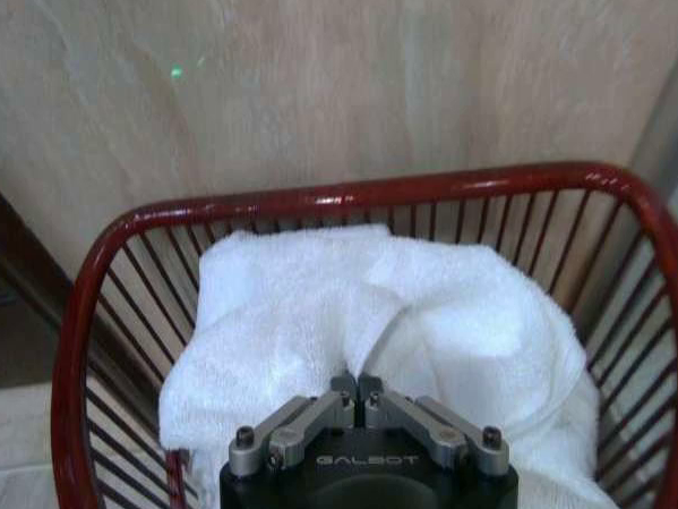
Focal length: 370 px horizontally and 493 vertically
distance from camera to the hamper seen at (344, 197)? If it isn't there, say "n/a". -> 0.290 m
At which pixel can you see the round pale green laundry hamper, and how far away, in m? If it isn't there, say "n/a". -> n/a
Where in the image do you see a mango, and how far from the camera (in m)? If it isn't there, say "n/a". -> n/a
